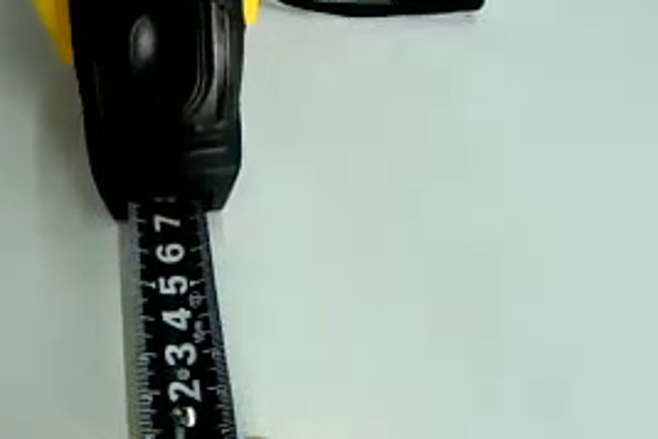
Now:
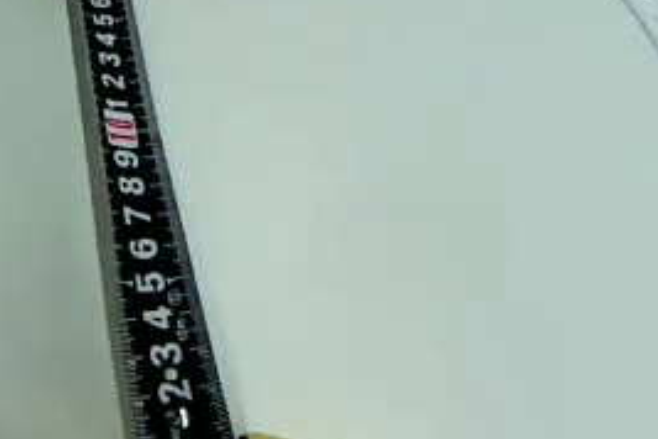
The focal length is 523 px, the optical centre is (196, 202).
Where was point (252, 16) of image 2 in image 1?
[377, 327]
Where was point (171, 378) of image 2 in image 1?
moved
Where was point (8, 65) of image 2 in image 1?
[54, 388]
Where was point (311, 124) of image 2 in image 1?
out of view
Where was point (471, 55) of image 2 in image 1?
[607, 352]
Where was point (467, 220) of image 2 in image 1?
out of view
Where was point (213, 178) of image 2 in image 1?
out of view
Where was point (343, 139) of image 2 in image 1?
out of view
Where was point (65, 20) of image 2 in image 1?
[130, 321]
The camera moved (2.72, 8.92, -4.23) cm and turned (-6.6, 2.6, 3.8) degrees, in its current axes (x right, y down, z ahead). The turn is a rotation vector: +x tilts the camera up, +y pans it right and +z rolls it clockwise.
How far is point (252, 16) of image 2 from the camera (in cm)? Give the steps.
Match in image 1: (377, 327)
Lens distortion: too large to triangulate
Depth by eye: about 19.4 cm
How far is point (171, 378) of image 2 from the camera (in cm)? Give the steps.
Match in image 1: it moved, so can't triangulate
Depth by eye: about 12.5 cm
